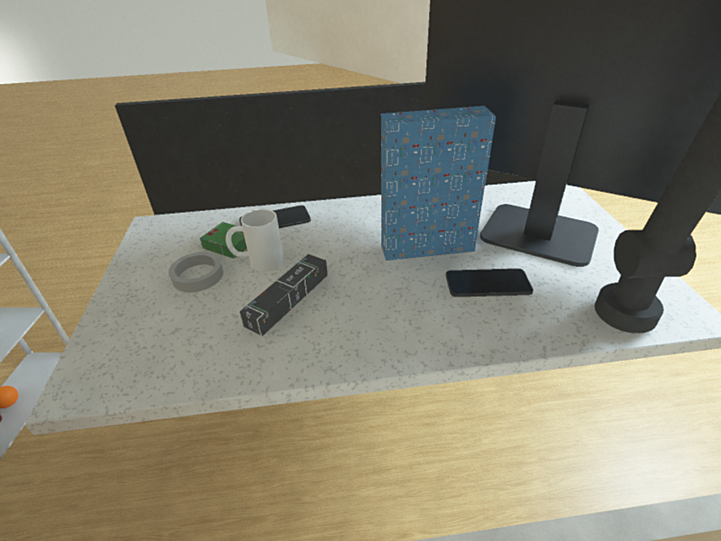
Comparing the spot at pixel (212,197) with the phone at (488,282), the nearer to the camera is the phone at (488,282).
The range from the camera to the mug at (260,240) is 0.84 meters.
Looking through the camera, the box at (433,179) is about 0.80 meters away.
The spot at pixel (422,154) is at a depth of 0.77 meters.
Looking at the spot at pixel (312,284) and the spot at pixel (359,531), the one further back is the spot at pixel (359,531).
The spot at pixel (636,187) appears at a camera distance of 0.81 meters.
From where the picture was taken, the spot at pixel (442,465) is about 1.21 meters away.
